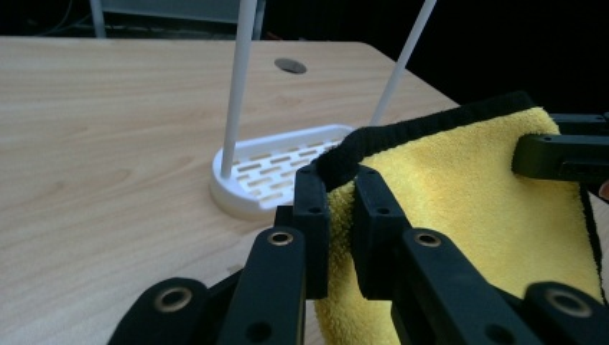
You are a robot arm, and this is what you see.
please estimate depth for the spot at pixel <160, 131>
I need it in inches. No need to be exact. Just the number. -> 11
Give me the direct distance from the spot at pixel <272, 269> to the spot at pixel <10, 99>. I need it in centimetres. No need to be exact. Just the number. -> 33
